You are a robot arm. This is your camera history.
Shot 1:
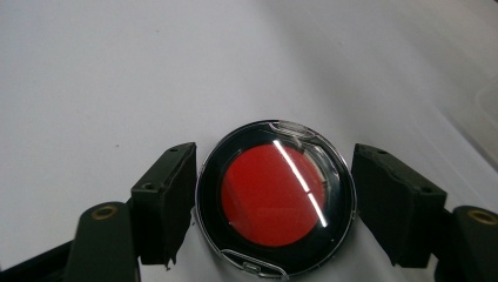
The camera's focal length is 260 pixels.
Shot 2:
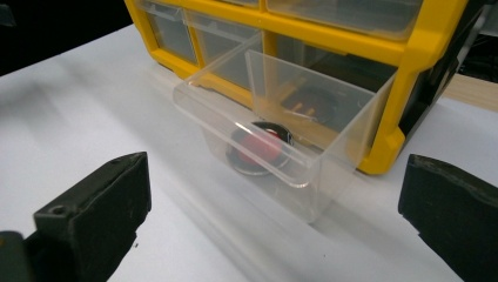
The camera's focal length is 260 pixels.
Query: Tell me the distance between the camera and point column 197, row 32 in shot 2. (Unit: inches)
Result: 12.1 inches.
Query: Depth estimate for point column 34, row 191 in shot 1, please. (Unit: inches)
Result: 4.6 inches.
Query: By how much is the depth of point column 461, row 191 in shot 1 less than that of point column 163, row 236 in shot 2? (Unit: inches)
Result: 4.4 inches.
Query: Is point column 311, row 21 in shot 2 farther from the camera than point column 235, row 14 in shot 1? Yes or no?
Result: Yes.
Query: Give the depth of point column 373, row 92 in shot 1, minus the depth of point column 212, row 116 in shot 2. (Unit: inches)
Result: -1.6 inches.
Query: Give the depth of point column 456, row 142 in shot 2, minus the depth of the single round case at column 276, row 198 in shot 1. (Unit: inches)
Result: 5.6 inches.
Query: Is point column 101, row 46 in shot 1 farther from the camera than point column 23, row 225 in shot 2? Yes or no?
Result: No.
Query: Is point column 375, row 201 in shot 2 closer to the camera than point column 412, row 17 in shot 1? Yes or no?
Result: No.
